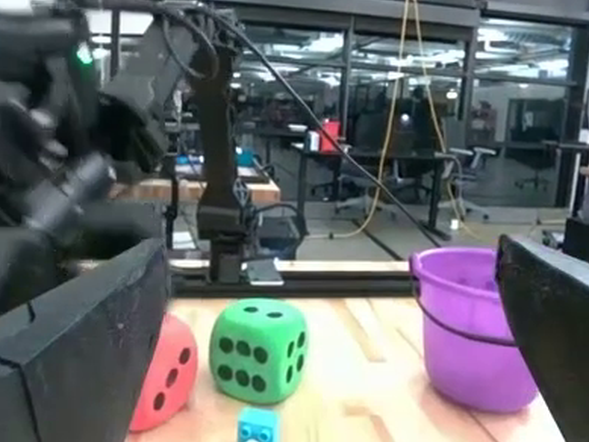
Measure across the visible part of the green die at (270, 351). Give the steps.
True size: about 9.4 cm
Edges: (211, 344), (304, 356)
Size in the image = sqrt((304 - 211)^2 + (356 - 344)^2) = 94 px
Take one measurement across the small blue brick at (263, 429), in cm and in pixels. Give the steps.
True size: about 3.4 cm
Edges: (237, 426), (279, 431)
Size in the image = sqrt((279 - 237)^2 + (431 - 426)^2) = 42 px
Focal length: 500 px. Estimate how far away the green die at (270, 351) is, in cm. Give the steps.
Depth = focal length * true size / size in the image = 500 * 9.4 / 94 = 50.0 cm
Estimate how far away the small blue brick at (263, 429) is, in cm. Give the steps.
Depth = focal length * true size / size in the image = 500 * 3.4 / 42 = 40.5 cm
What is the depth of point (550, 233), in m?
3.999
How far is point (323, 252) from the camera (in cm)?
340.6
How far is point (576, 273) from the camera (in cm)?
8.4
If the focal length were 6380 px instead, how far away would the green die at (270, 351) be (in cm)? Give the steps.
Depth = focal length * true size / size in the image = 6380 * 9.4 / 94 = 638.0 cm
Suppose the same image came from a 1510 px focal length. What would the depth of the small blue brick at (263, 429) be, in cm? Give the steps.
Depth = focal length * true size / size in the image = 1510 * 3.4 / 42 = 122.2 cm
